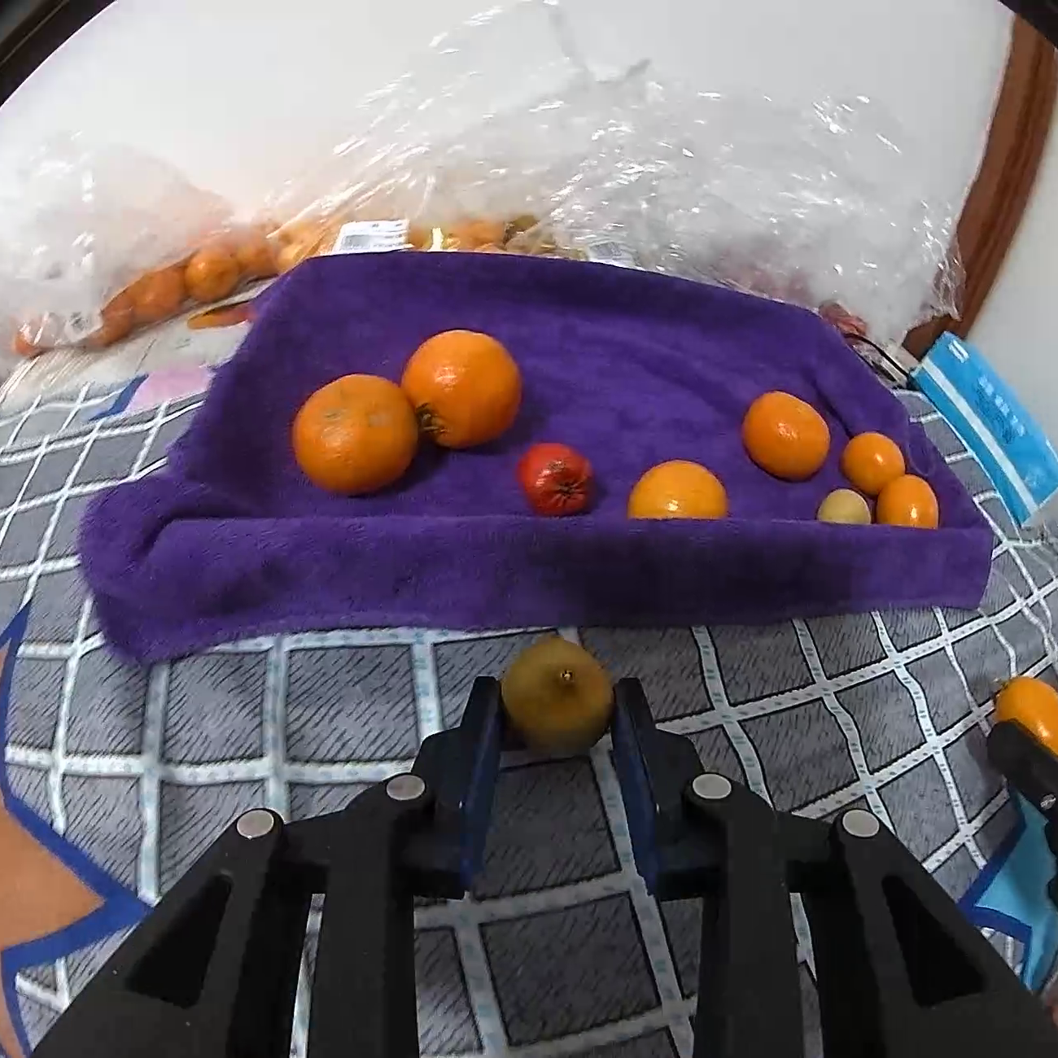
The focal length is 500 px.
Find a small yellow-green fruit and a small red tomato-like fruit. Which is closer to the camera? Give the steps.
Small yellow-green fruit: at (558, 704), depth ≈ 10.9 cm
Small red tomato-like fruit: at (556, 478), depth ≈ 15.5 cm
Depths: 10.9 < 15.5
Closer: small yellow-green fruit
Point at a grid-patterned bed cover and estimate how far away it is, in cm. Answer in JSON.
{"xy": [254, 717], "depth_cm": 11.0}
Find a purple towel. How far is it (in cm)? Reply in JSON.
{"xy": [613, 367], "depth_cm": 23.8}
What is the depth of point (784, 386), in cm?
26.5
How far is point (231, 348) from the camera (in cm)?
21.2
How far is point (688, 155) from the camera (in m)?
0.235
